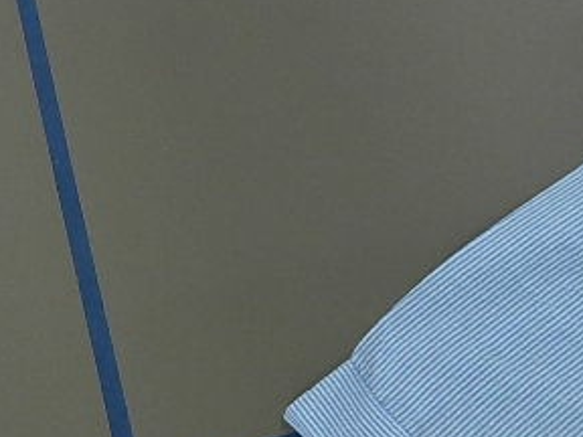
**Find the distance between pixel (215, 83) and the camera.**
48.2 cm.

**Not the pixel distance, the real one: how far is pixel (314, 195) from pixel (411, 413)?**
11.4 cm.

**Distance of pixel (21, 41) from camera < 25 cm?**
No.

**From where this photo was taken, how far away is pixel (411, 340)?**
44.6 cm.

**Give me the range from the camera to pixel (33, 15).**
49.2 cm.

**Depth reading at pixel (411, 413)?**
43.7 cm.

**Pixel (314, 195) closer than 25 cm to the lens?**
No.

